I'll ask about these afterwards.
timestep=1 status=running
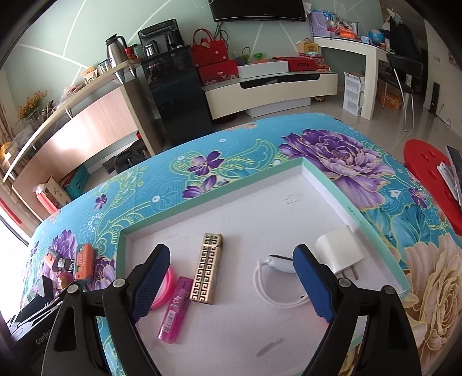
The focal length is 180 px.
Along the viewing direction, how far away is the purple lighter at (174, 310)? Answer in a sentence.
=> The camera is 15.1 cm from the purple lighter at (174, 310).
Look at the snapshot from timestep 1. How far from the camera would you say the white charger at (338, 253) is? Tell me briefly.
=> 14.1 cm.
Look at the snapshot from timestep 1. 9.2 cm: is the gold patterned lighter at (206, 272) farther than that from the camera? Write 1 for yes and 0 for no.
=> 1
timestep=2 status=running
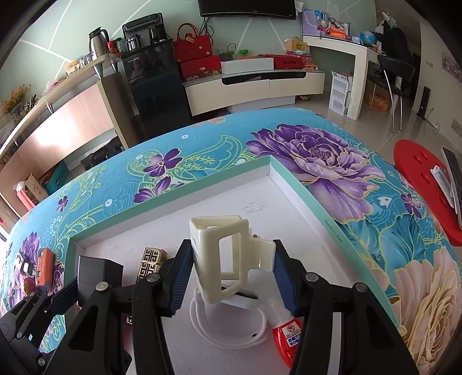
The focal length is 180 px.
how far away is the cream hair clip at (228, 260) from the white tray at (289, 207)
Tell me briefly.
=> 8.9 cm
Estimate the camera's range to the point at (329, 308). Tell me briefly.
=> Around 5.2 cm.
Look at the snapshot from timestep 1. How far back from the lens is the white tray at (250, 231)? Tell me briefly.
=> Depth: 21.0 cm.
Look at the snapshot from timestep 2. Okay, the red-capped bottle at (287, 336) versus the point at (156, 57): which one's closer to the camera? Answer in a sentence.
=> The closer one is the red-capped bottle at (287, 336).
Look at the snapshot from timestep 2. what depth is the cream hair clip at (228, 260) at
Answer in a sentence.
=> It's 14.6 cm away.
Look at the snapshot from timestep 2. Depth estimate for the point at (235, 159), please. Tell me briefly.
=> 24.8 cm or so.
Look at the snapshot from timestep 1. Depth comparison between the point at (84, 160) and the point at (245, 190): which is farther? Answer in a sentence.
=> It's the point at (84, 160).
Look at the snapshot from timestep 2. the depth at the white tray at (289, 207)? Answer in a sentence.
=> The white tray at (289, 207) sits about 18.6 cm away.
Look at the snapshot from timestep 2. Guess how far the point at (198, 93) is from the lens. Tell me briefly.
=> Roughly 102.7 cm.
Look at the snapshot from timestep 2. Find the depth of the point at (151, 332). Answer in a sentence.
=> The point at (151, 332) sits about 4.3 cm away.
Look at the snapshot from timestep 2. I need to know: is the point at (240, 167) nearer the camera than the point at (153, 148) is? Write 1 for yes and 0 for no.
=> 1
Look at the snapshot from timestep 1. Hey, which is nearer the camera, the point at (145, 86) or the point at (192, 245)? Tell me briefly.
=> The point at (192, 245), it seems.
